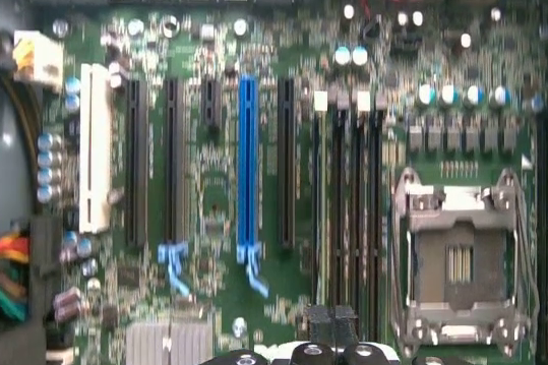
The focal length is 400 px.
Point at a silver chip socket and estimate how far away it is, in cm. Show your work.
Position in the image: (461, 256)
Opposite edges: (460, 343), (461, 186)
Apparent size = √((461 - 460)² + (343 - 186)²) = 157 px
Actual size ≈ 8.6 cm
Depth = focal length × actual size / apparent size = 400 × 8.6 / 157 = 21.9 cm
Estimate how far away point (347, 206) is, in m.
0.22
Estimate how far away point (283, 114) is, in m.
0.21
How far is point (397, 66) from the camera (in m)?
0.22
